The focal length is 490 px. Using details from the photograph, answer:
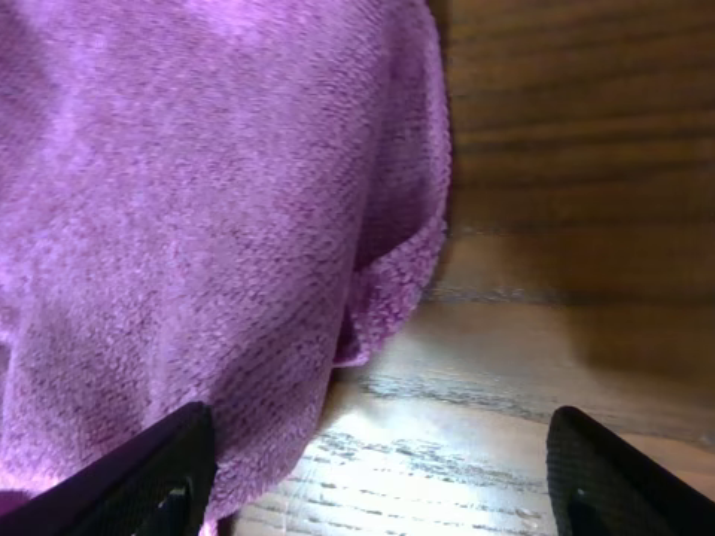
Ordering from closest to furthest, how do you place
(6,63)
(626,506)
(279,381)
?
(626,506), (279,381), (6,63)

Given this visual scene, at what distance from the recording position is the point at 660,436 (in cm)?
10.5

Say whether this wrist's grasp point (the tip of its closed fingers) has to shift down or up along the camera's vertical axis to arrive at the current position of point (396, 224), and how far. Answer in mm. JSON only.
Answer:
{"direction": "up", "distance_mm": 45}

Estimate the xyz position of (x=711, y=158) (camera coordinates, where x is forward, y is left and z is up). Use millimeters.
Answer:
(95, -72, 22)

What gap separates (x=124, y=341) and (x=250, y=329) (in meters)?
0.045

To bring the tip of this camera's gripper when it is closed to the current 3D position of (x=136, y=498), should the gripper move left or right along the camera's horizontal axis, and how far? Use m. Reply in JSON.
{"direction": "left", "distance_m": 0.034}

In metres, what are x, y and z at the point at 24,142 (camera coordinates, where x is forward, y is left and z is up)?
(0.155, 0.105, 0.040)

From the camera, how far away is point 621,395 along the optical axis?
0.107 metres

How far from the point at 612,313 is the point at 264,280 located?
0.078 metres

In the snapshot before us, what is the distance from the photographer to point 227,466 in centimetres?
10.5

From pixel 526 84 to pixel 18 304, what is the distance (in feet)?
0.510

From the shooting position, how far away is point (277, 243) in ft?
0.356

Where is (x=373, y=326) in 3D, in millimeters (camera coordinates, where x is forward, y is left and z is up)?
(117, -4, -14)

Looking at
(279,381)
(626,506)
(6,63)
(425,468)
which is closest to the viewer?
(626,506)

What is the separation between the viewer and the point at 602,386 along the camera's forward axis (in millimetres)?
108

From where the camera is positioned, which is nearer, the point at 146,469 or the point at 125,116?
the point at 146,469

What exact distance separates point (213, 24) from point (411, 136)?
0.063 metres

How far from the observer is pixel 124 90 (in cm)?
14.1

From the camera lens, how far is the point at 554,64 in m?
0.104

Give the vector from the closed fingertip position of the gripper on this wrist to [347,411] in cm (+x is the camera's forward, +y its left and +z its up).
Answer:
(3.9, 0.6, -0.5)

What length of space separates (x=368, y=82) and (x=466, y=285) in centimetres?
5.3

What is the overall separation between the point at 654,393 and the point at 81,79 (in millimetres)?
177

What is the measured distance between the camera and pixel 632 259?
0.337 ft

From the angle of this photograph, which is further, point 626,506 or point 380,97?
point 380,97

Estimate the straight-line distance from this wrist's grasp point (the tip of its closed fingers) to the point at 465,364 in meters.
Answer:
0.036

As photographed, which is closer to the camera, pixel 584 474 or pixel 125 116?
pixel 584 474

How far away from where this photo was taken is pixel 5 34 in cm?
15.1
